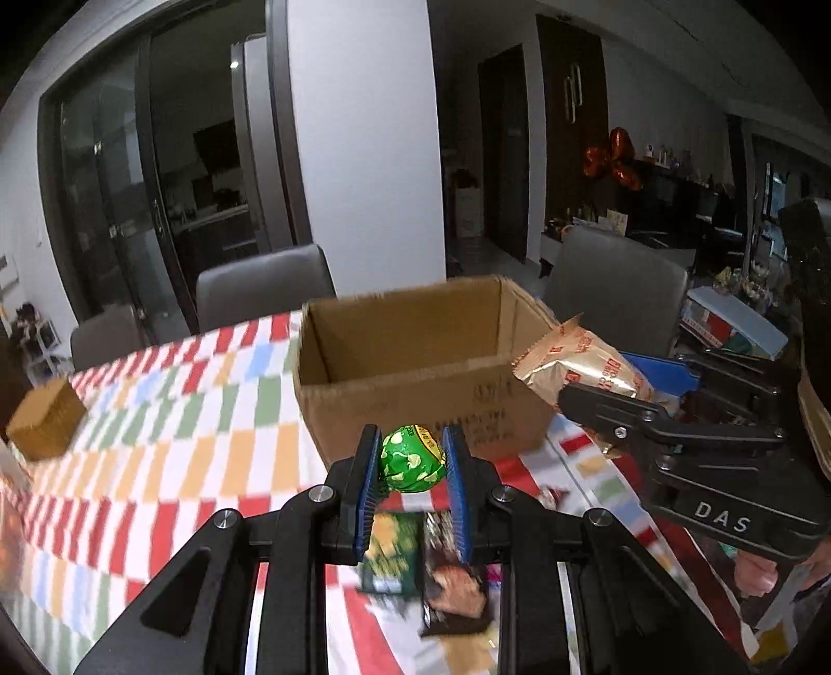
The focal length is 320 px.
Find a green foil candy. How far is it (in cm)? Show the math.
Position in the image: (413, 458)
Endpoints: (412, 424), (412, 493)
Apparent size = 493 - 424 = 69 px
Physical size ≈ 2.4 cm
Distance from the camera = focal length × physical size / apparent size = 320 × 2.4 / 69 = 11.1 cm
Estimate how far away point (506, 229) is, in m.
3.000
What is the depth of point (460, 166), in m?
3.235
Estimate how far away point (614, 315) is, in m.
0.639
